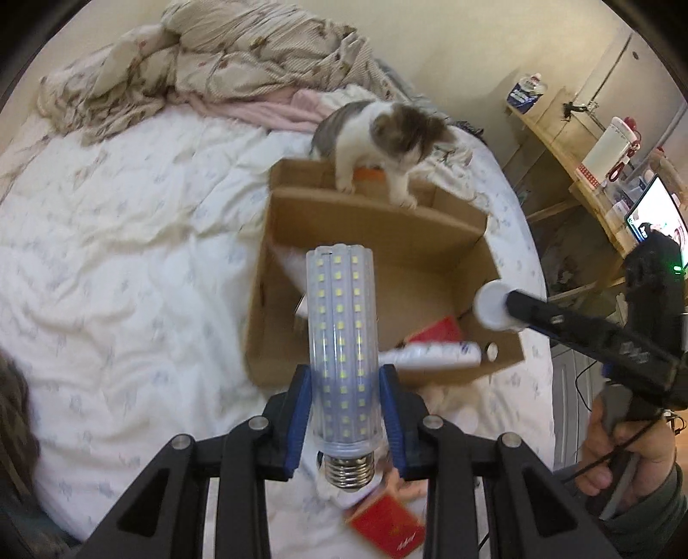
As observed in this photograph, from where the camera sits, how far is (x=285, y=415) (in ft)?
0.269

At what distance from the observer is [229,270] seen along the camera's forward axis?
30.1cm

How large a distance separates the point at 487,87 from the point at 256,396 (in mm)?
915

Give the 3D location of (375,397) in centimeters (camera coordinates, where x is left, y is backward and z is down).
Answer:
(-1.6, -12.0, 5.1)

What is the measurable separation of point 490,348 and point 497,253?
24.5 cm

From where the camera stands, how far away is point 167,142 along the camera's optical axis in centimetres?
38.7

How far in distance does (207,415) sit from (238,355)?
74 millimetres

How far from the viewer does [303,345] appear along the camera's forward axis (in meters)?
0.282

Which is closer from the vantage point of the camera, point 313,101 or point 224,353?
point 224,353

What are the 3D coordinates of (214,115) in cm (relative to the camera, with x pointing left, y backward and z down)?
(30.2, -46.6, -41.3)

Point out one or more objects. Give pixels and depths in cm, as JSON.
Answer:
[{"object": "cardboard box", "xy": [379, 224], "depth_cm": 31.0}, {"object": "LED corn bulb", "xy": [342, 344], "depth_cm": 12.0}]

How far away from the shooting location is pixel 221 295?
284mm

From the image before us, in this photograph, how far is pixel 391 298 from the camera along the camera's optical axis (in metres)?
0.344

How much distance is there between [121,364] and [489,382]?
18.50 inches

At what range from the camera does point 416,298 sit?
352 mm

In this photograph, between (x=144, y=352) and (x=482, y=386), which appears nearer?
(x=144, y=352)

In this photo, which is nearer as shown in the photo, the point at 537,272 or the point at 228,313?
the point at 228,313

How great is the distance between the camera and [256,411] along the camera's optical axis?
0.236 meters
